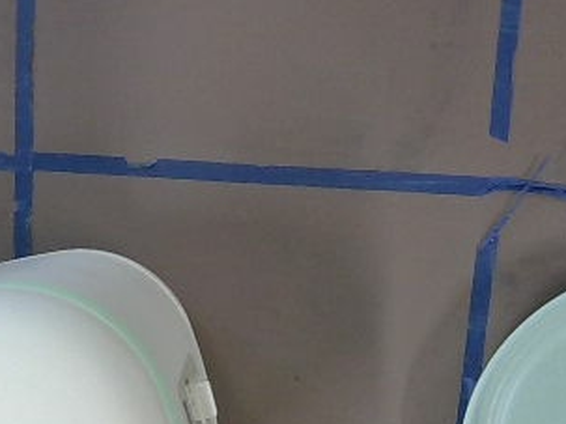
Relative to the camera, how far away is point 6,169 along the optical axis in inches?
17.92

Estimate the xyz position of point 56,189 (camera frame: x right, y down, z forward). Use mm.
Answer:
(-120, -12, 456)

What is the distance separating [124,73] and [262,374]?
175mm

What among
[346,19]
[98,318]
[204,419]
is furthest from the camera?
[346,19]

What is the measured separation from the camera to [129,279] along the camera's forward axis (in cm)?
38.9

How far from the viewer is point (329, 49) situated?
1.465 feet

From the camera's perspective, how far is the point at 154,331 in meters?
0.350

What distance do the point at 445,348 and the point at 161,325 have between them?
169 mm

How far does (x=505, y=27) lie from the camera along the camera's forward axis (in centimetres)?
44.4

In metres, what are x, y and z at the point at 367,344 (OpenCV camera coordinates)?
(0.045, 0.071, 0.461)

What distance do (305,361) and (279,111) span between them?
133mm

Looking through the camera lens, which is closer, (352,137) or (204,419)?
(204,419)

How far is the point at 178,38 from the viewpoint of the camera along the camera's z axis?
447 millimetres

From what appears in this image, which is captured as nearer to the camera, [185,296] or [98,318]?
[98,318]

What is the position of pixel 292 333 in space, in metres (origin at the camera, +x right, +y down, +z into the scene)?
(0.005, 0.065, 0.461)

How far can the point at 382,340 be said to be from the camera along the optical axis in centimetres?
46.1

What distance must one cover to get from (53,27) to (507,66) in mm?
230

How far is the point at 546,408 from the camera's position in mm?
452

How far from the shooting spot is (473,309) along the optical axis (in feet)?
1.505

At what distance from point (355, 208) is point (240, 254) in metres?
0.065

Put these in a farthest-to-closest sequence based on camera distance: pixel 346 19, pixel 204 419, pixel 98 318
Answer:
pixel 346 19
pixel 204 419
pixel 98 318

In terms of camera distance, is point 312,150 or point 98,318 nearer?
point 98,318
